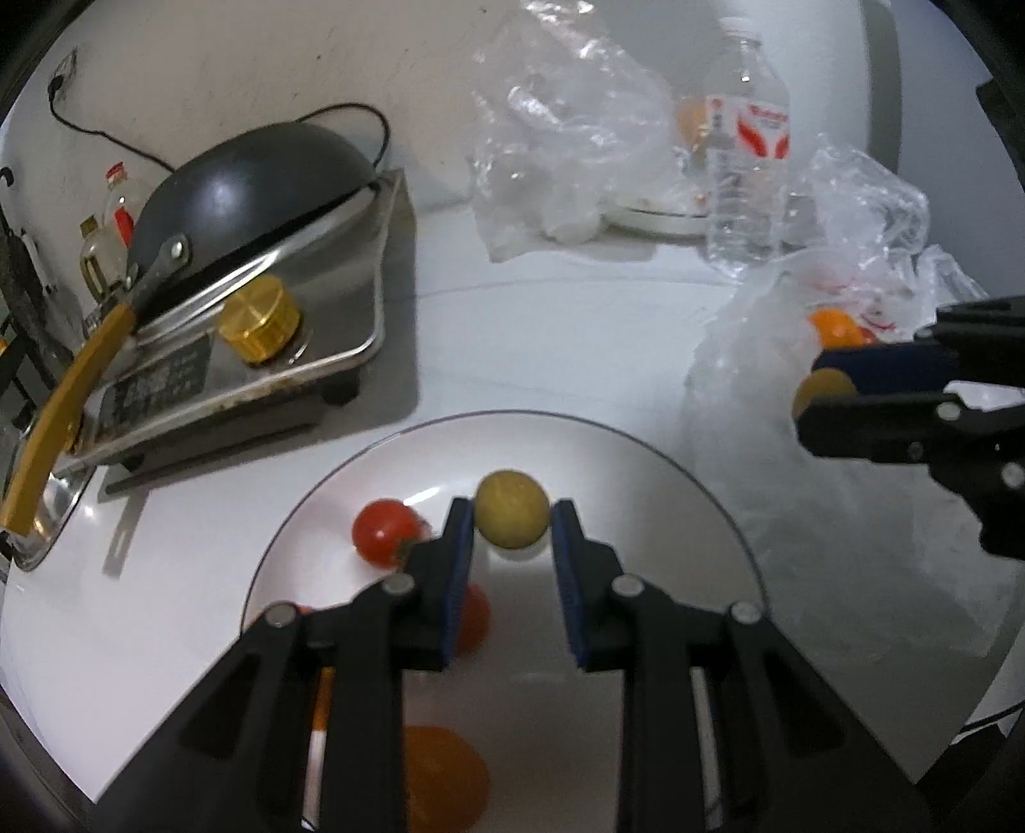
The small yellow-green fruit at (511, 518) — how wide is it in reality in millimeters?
23 mm
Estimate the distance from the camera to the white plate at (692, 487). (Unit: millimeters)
122 mm
